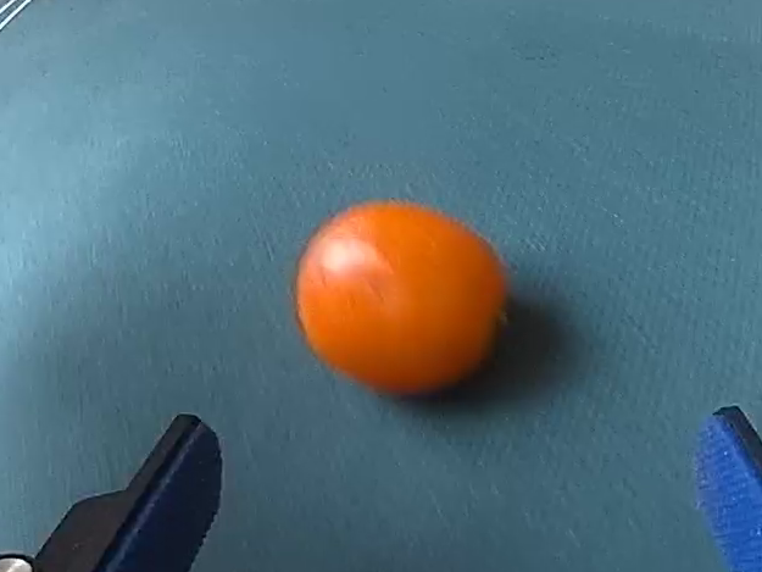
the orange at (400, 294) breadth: 0.040 meters
